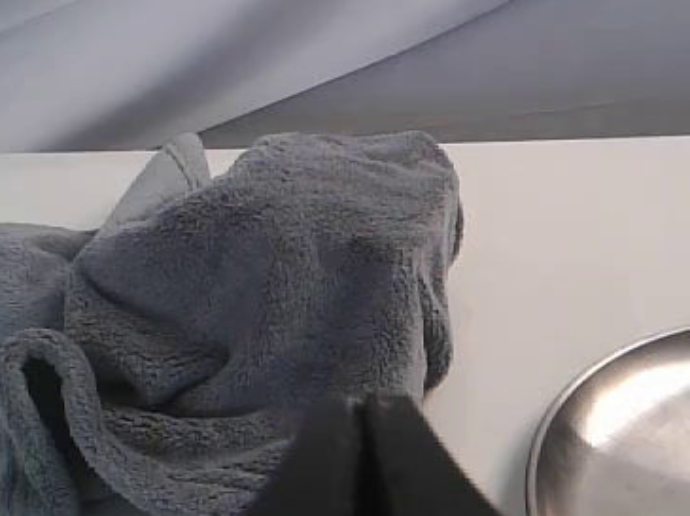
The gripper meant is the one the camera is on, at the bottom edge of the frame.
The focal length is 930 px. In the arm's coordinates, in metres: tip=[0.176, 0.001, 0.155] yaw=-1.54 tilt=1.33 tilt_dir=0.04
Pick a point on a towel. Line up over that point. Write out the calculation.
Towel: pixel (235, 318)
Spot straight below the gripper: below the picture
Offset right in the picture ≈ -0.055 m
Offset up in the picture ≈ 0.213 m
Picture right, in the arm's axes = (cos(yaw), sin(yaw)) = (cos(-1.54), sin(-1.54)) = (0.031, -1.000)
Picture up, in the arm's axes = (-sin(yaw), cos(yaw)) = (1.000, 0.031)
Move = offset right * picture right + offset up * picture up = -0.055 * (0.031, -1.000) + 0.213 * (1.000, 0.031) = (0.211, 0.062) m
Target = tip + move = (0.176, 0.001) + (0.211, 0.062) = (0.387, 0.063) m
Distance to move = sqrt(0.211^2 + 0.062^2) = 0.220 m
Already lined up (within 0.02 m)? 0.220 >= 0.02, so no
